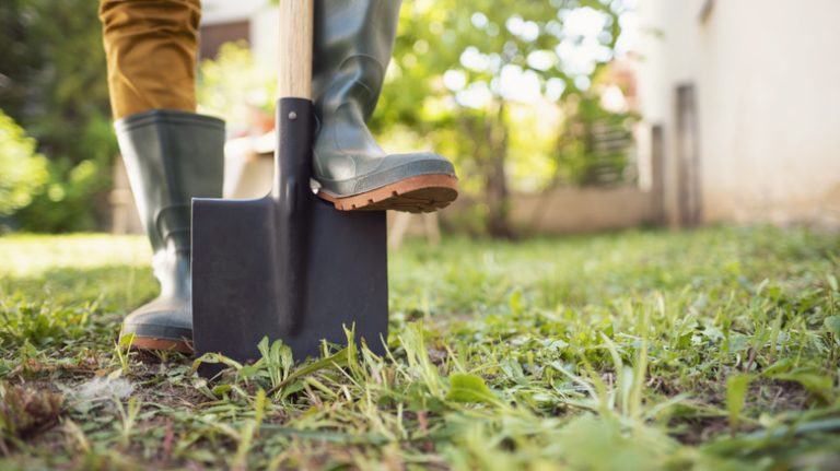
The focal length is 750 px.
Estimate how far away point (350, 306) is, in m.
1.02
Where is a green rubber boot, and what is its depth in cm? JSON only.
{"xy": [166, 211], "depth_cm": 113.4}
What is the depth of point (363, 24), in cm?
106.4
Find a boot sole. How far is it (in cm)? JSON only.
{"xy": [403, 196], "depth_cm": 93.6}
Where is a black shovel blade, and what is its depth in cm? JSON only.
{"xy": [287, 262], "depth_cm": 99.4}
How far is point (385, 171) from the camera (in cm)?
94.6
